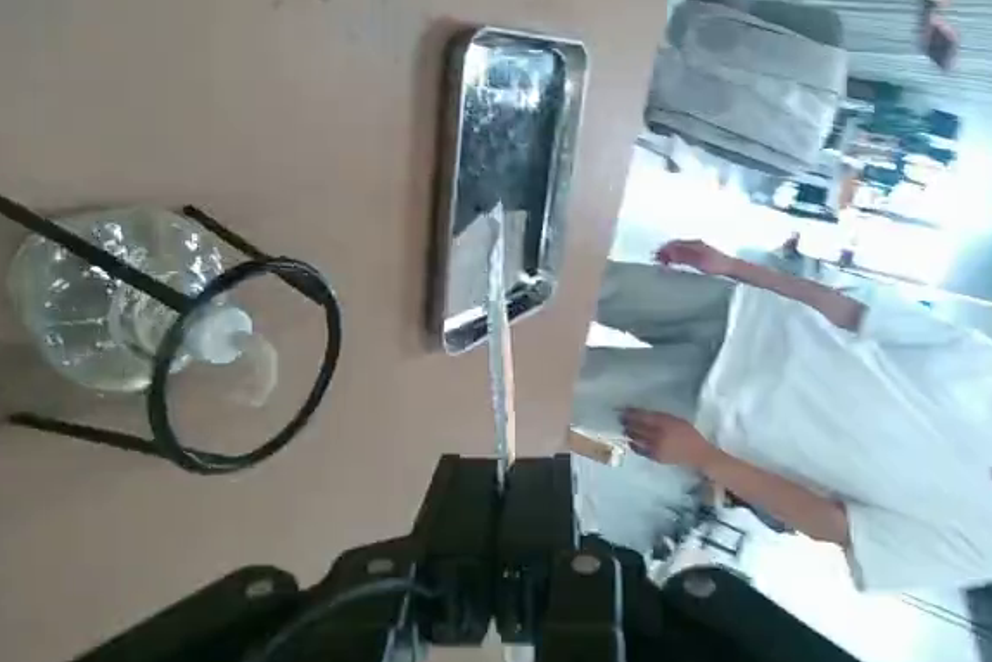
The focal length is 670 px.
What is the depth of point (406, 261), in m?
0.505
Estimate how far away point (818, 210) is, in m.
5.560
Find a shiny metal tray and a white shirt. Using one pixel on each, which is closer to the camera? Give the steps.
Shiny metal tray: pixel (514, 82), depth ≈ 57.4 cm
White shirt: pixel (906, 419), depth ≈ 104.8 cm
Depths: 57.4 < 104.8
Answer: shiny metal tray
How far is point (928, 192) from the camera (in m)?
5.598
